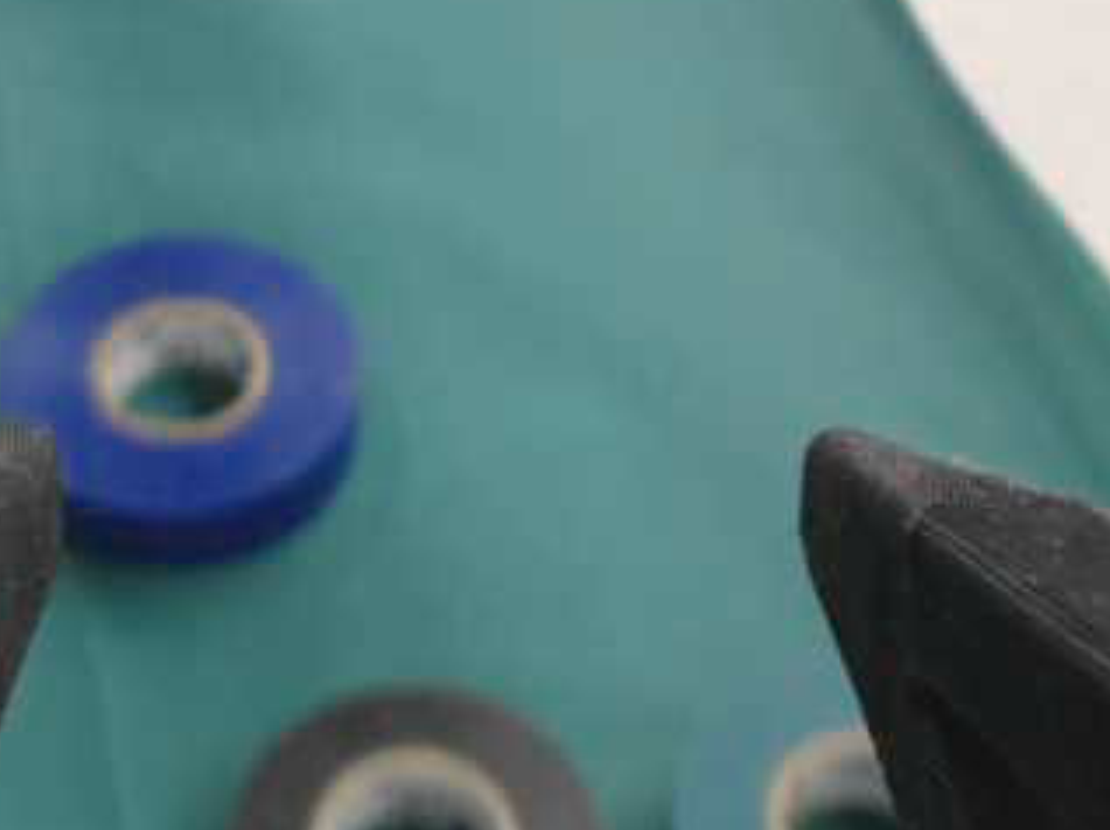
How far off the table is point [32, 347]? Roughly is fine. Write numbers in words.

two centimetres

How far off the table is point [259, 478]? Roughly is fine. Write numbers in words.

two centimetres

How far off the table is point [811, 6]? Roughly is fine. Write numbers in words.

zero centimetres

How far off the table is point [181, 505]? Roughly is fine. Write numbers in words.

two centimetres

